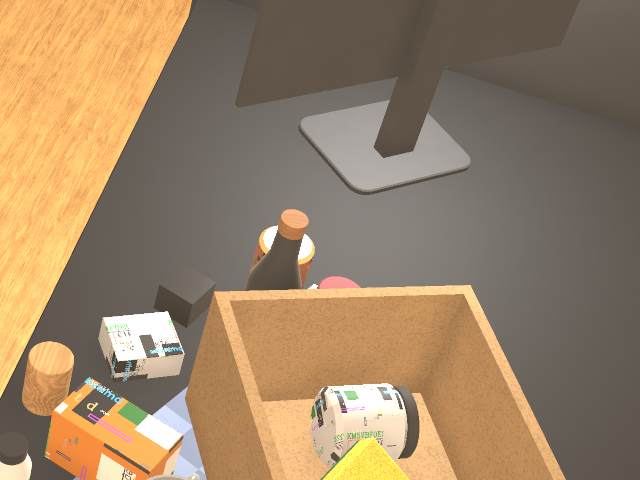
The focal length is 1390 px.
Q: Given the jar at pixel column 364, row 420 and the spot at pixel column 349, row 244, return the one farther from the camera. Tell me briefly.
A: The spot at pixel column 349, row 244.
Q: In this image, is the block at pixel column 184, row 295 over 1 metre away from the camera? (Y/N)
A: Y
Q: How far from the camera would you say the box at pixel column 140, row 346 is, in m? Tell me briefly.
A: Approximately 1.55 metres.
